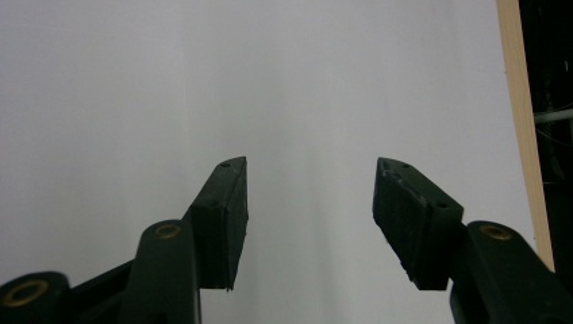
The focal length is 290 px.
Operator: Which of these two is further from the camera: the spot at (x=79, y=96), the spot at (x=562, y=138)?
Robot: spot at (x=562, y=138)
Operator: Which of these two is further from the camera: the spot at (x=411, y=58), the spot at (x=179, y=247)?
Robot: spot at (x=411, y=58)
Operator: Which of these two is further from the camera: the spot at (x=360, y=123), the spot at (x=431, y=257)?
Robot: spot at (x=360, y=123)
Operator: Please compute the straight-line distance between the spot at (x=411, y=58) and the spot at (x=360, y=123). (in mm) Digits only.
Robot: 95
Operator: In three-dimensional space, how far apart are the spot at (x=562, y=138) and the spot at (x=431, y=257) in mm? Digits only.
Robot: 1730
